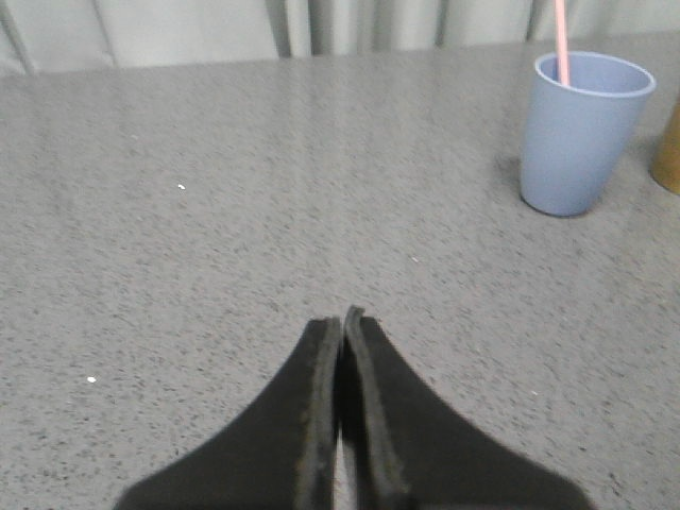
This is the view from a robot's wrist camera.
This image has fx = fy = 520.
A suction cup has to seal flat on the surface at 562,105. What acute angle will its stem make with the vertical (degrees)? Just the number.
84
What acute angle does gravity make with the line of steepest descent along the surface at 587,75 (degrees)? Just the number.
6
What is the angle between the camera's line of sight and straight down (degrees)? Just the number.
49
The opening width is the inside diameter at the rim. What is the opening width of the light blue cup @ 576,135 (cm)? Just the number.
7.2
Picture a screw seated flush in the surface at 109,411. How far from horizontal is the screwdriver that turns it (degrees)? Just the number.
90
